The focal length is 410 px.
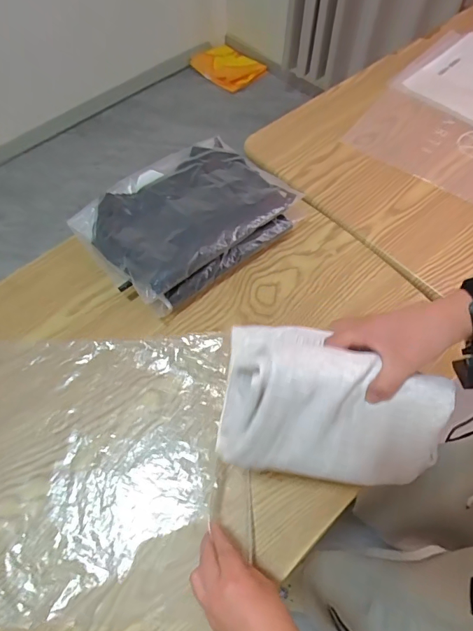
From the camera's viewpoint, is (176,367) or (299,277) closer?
(176,367)

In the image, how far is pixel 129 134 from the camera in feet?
6.512

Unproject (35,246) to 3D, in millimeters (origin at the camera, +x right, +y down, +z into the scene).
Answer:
(-789, -270, 1601)

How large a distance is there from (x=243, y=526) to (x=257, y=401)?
0.725ft

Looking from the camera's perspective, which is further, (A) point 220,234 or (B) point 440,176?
(B) point 440,176

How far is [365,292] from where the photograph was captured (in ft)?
2.167

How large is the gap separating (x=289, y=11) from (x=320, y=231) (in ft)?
5.231

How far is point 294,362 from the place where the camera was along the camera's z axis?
0.361 meters

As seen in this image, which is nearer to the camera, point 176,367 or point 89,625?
point 89,625

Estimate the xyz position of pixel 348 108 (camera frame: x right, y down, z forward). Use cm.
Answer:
(23.6, -43.5, 86.0)

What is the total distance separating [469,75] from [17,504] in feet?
3.900

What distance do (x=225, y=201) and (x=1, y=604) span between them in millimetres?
582

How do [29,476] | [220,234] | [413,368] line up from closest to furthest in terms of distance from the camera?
[413,368], [29,476], [220,234]

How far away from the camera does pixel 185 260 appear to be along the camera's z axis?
59.0 cm

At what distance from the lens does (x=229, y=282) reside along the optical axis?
0.662 m

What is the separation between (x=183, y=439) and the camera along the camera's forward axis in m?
0.543

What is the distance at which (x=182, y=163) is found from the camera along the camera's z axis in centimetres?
69.5

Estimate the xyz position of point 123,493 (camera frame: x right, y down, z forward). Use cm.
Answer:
(-14.1, 22.3, 51.0)

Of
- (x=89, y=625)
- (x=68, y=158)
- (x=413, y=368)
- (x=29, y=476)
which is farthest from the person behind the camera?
(x=68, y=158)

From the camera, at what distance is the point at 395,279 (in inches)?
26.47

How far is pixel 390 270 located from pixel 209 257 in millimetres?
307

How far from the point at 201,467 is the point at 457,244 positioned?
1.819 ft

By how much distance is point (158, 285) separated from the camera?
0.571 m
